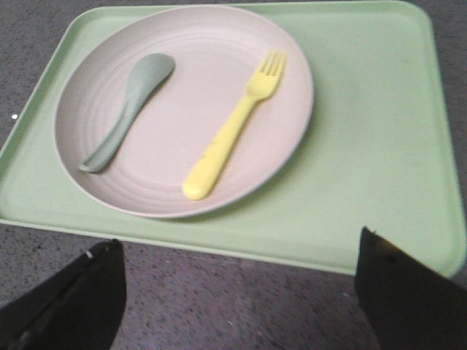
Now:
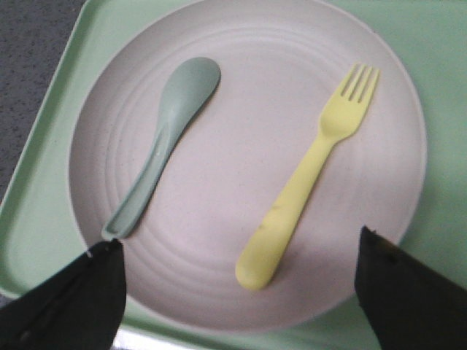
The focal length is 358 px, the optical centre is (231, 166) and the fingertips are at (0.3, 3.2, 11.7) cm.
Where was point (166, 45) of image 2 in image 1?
[133, 45]
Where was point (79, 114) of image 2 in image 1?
[64, 89]
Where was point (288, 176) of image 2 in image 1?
[223, 125]
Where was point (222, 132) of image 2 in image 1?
[175, 102]
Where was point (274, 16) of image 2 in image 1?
[215, 24]
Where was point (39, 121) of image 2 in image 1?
[30, 104]
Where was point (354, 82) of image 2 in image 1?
[269, 62]
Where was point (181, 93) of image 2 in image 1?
[144, 77]
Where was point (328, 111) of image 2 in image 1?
[251, 82]
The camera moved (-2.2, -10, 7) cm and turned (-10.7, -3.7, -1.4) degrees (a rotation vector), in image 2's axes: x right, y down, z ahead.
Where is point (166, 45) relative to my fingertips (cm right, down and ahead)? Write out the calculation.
Same point in image 1: (133, 45)
Lens distortion: small
With the camera's turn undone = (133, 45) rotated by (10.7, 3.7, 1.4) degrees = (154, -35)
Parallax in y = -35 - 45 = -80 px
Pixels from centre = -35 - 166 = -201 px
Depth = (focal length * move down - pixels from centre * move ahead) / parallax = (358 * (-10) - (-201) * 7) / (-80) = (-3580 - (-1407)) / (-80) = -2173 / (-80) = 27.2 cm
Right of the camera = (x - centre x) * depth / focal length = (166 - 231) * 27.2 / 358 = -4.9 cm
Down from the camera = (y - centre y) * depth / focal length = (45 - 166) * 27.2 / 358 = -9.2 cm
From the fingertips = (right, down, depth) - fingertips = (-4.9, -9.2, 27.2) - (0.3, 3.2, 11.7) = (-5.2, -12.4, 15.5) cm
Between the fingers? no
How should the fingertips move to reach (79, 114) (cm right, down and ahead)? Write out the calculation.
Same point in image 1: (64, 89)
Lens distortion: small
With the camera's turn undone = (64, 89) rotated by (10.7, 3.7, 1.4) degrees = (85, 15)
Parallax in y = 15 - 114 = -99 px
Pixels from centre = 15 - 166 = -151 px
Depth = (focal length * move down - pixels from centre * move ahead) / parallax = (358 * (-10) - (-151) * 7) / (-99) = (-3580 - (-1057)) / (-99) = -2523 / (-99) = 25.5 cm
Right of the camera: about -10.7 cm
Down from the camera: about -3.6 cm
From the fingertips = (right, down, depth) - fingertips = (-10.7, -3.6, 25.5) - (0.3, 3.2, 11.7) = (-11.0, -6.8, 13.8) cm
Between the fingers? no
